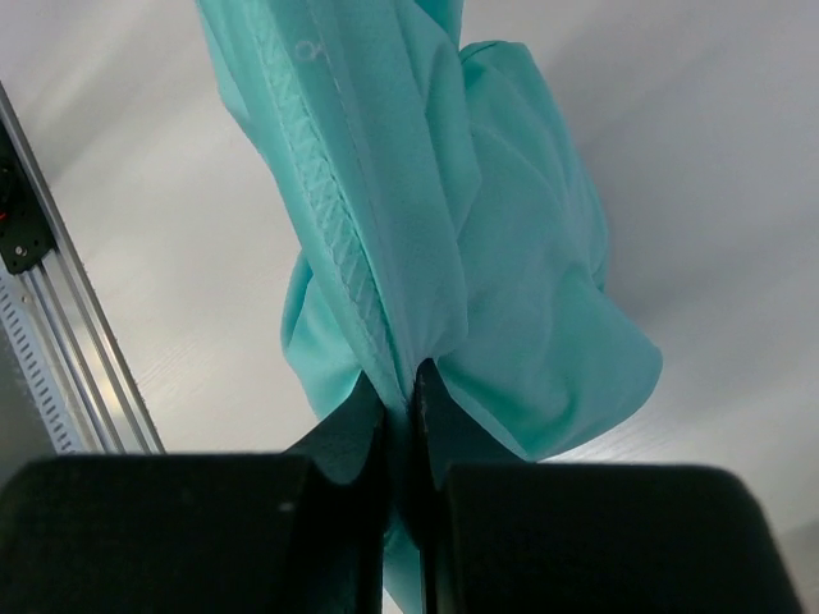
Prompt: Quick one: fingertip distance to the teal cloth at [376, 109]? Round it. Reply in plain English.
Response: From the fingertips, the distance to the teal cloth at [376, 109] comes to 7 cm.

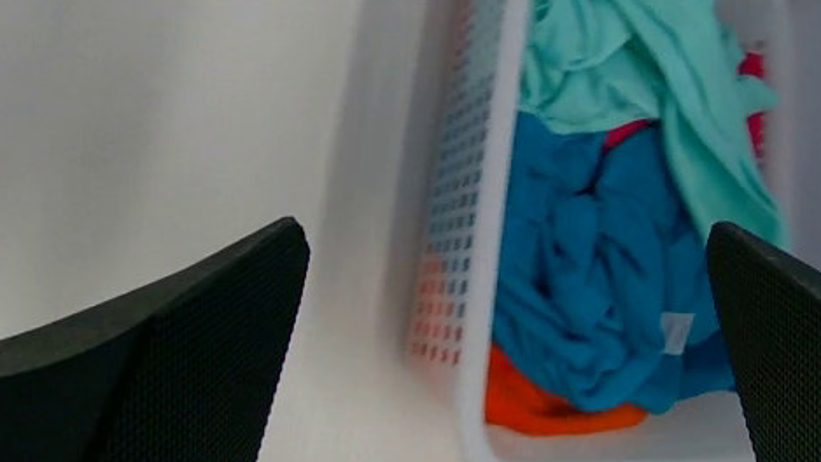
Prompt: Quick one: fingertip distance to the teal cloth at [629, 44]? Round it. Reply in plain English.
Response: From the fingertips, the distance to the teal cloth at [629, 44] comes to 29 cm.

